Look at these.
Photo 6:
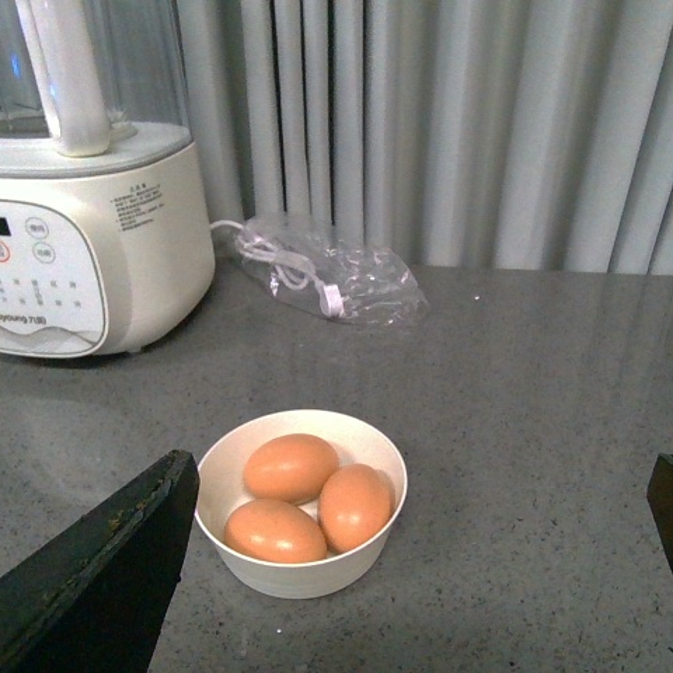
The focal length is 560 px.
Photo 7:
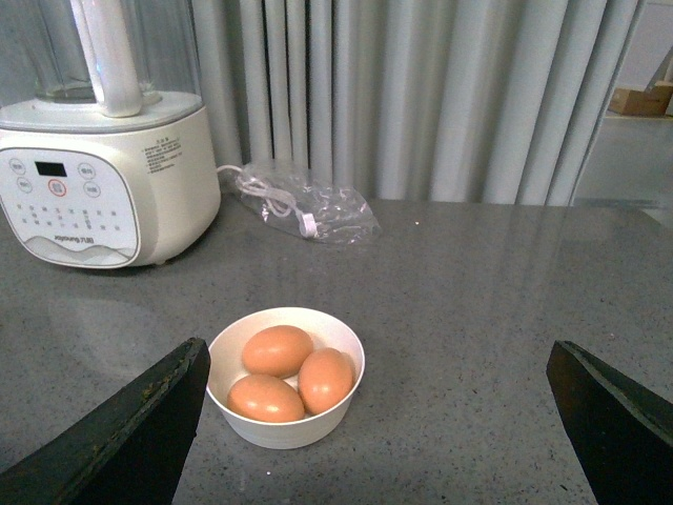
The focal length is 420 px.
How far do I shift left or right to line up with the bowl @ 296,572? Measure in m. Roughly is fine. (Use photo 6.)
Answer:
0.04 m left
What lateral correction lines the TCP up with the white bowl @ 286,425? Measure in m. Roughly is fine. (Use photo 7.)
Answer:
0.04 m left
